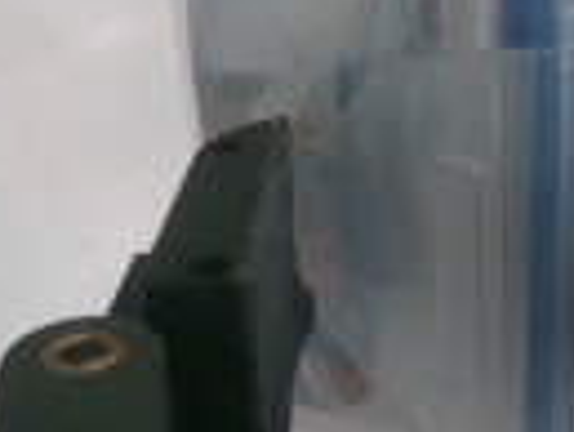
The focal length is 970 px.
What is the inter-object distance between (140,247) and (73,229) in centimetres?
1.4

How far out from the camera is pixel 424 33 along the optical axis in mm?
112

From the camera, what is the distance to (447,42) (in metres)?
0.109

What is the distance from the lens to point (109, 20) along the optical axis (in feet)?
0.773

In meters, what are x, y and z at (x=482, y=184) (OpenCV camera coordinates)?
(0.023, -0.004, 0.112)

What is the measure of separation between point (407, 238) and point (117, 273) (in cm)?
8.5

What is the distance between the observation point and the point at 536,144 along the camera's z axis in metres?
0.104

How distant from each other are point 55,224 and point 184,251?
4.47 inches

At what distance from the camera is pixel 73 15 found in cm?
23.0

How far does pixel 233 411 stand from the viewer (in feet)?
0.275

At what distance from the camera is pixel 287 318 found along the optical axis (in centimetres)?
10.3

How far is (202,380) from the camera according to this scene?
0.083 meters

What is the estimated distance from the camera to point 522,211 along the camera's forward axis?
10.8cm

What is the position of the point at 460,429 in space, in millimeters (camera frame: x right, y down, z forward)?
(25, 30, 134)

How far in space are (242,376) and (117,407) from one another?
15 mm

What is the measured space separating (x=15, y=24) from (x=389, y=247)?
12.3 cm

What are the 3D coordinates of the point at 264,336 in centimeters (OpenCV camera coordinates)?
(-0.2, 1.1, 8.9)
